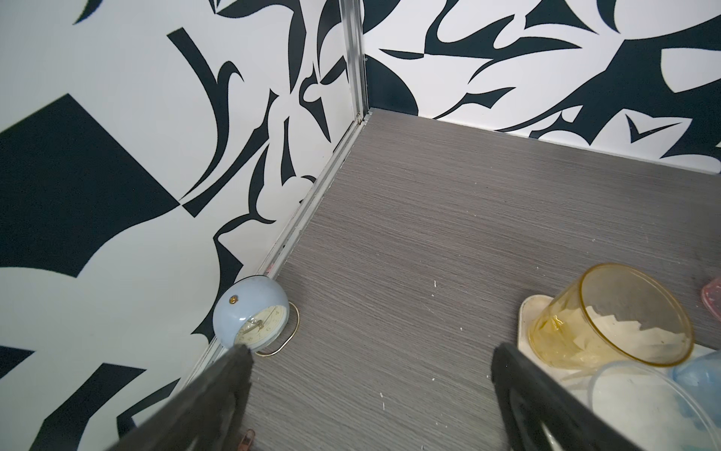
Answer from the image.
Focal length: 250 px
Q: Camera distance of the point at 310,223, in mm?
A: 463
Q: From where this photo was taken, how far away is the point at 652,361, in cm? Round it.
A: 21
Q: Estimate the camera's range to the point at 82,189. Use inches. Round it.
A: 8
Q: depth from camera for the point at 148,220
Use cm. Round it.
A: 28
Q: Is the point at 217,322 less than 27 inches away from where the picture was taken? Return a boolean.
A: true
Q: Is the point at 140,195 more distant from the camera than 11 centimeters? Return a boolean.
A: true
